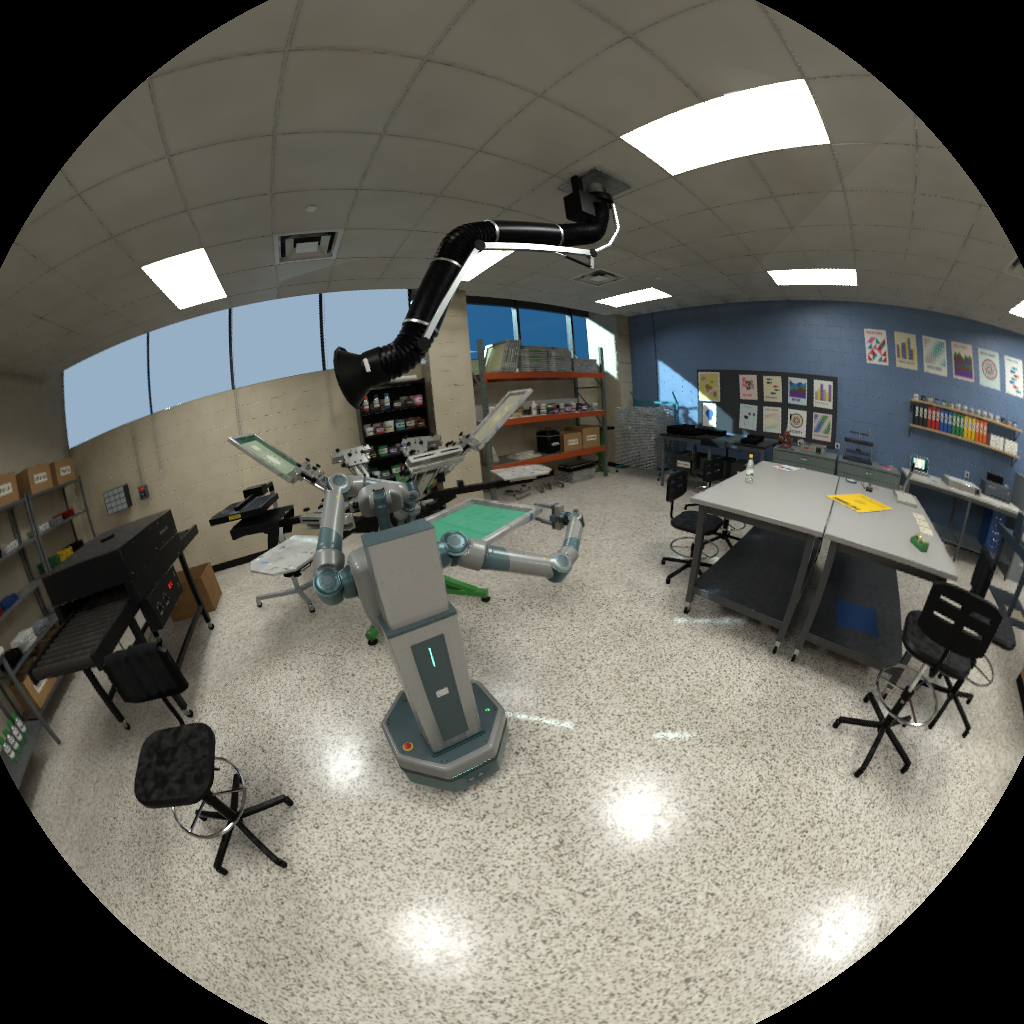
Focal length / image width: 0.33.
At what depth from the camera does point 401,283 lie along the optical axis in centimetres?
350.7

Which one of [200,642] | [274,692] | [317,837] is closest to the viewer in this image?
[317,837]

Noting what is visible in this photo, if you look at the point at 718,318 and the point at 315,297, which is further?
the point at 718,318

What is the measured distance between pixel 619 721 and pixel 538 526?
287.2 cm

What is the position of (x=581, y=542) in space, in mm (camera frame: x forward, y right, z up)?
(3649, 755, -331)

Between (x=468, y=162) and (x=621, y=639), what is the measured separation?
336.3 centimetres

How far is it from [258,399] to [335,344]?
1.247m

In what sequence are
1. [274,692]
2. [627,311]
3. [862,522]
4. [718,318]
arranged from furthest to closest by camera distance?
[627,311]
[718,318]
[274,692]
[862,522]

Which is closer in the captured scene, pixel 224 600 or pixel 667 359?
pixel 224 600

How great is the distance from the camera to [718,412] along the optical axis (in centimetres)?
512.3

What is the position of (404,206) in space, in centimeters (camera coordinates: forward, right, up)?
(179.9, -83.1, 236.2)

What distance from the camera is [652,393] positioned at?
6212 mm

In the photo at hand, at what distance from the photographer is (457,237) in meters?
1.270

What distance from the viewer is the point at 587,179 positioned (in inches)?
61.90

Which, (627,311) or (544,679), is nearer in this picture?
(544,679)

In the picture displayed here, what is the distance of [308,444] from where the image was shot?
3.856m

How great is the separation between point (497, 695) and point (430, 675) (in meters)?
0.897

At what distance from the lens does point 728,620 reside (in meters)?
2.079

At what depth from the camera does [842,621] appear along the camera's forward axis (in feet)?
4.563

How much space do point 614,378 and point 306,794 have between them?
24.439ft

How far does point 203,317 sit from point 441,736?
16.933 feet

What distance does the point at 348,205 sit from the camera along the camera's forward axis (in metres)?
1.584

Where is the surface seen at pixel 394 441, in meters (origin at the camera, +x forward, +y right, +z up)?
(4.512, -1.640, 0.984)
